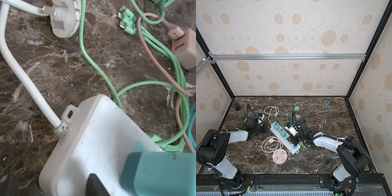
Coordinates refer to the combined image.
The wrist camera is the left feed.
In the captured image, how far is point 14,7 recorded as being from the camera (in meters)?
0.130

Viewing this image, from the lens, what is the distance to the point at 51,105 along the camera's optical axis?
0.131m

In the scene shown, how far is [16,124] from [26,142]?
15mm

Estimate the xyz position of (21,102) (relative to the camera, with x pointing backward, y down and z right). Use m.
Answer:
(-0.115, 0.004, -0.060)

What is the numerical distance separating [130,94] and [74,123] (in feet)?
0.311

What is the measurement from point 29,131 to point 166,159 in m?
0.090

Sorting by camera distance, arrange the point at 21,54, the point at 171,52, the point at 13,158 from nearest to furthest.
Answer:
1. the point at 13,158
2. the point at 21,54
3. the point at 171,52

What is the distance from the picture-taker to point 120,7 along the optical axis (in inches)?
8.96

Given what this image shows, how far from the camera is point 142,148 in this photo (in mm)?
141

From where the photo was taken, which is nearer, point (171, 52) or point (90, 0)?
point (90, 0)

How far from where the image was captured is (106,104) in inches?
5.03

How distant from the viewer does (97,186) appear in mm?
85

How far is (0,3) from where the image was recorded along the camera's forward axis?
0.122 metres

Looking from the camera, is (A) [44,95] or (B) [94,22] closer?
(A) [44,95]

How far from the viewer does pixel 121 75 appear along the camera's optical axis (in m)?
0.195

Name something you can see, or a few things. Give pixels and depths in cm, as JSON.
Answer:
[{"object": "mauve charger", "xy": [191, 51], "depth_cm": 25.3}]

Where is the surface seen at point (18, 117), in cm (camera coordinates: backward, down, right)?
(-11.1, 1.5, -6.1)

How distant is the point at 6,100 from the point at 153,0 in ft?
0.866
